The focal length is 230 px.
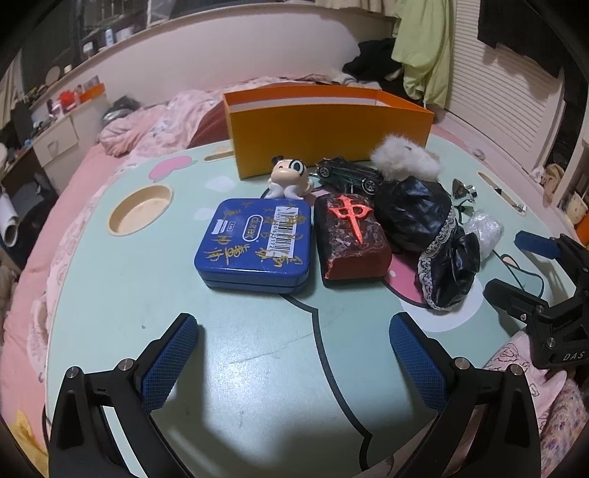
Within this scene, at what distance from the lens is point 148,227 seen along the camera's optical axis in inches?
6.48

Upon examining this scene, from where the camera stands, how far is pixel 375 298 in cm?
12.3

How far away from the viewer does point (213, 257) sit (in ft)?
0.386

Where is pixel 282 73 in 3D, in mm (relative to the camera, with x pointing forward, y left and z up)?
(1038, 70, 1040)

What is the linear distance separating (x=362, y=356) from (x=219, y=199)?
0.161m

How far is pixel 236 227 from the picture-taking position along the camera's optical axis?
131 mm

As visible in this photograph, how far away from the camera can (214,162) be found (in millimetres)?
231

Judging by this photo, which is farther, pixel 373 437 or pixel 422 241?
pixel 422 241

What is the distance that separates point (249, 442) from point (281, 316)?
0.068 metres

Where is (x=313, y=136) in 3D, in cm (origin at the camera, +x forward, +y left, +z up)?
(19.0, -1.7, 10.4)

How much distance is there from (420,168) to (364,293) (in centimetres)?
9.9

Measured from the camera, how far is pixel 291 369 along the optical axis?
98 millimetres

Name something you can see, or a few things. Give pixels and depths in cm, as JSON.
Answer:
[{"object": "orange box", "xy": [327, 135], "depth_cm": 19.2}, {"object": "mint-green table", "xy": [110, 295], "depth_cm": 12.1}]

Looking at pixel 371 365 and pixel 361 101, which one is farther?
pixel 361 101

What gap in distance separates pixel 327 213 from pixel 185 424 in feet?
0.457

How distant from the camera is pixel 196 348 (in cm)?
10.3

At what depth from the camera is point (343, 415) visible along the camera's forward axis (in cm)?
8.1

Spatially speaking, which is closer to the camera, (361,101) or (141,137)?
(361,101)
